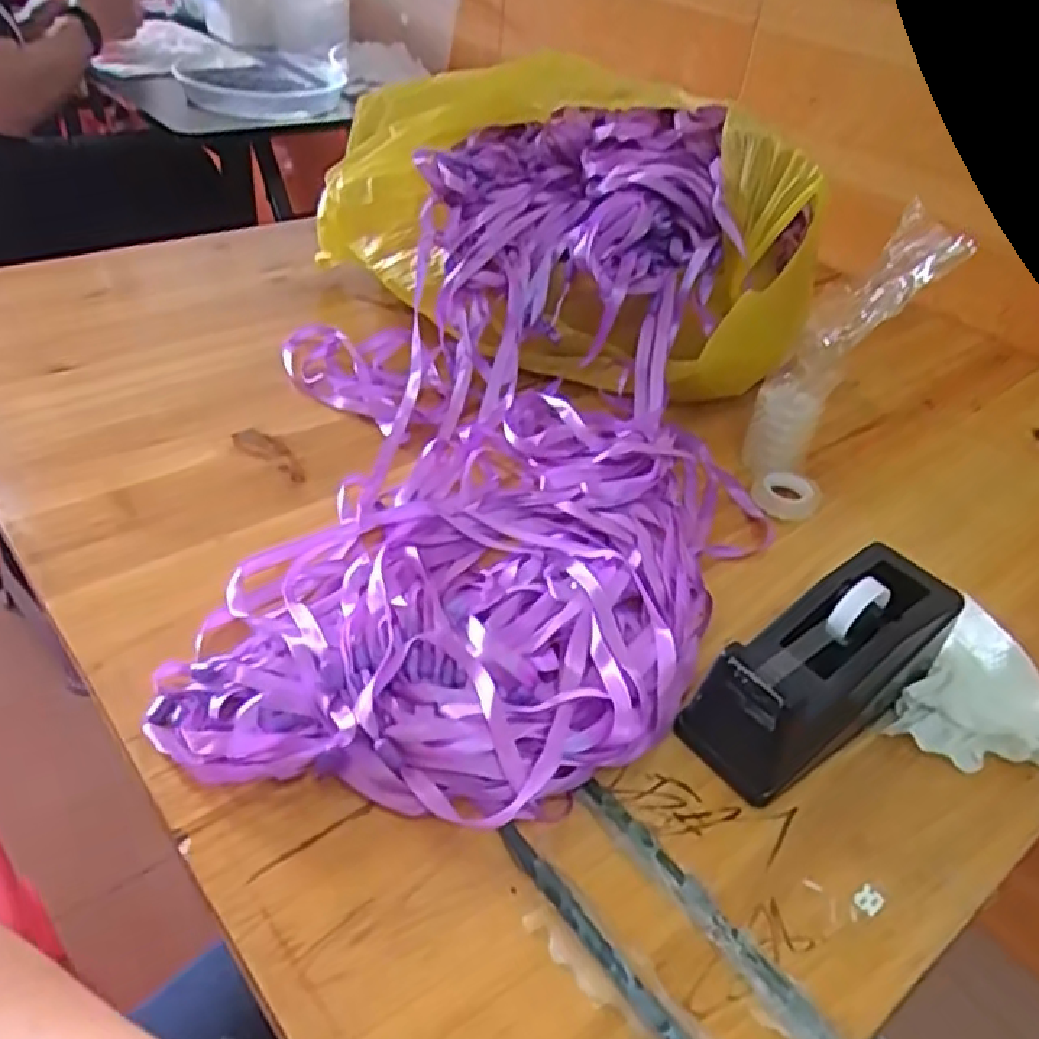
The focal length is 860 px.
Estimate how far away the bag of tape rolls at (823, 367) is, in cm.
59.1
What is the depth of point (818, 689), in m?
0.41
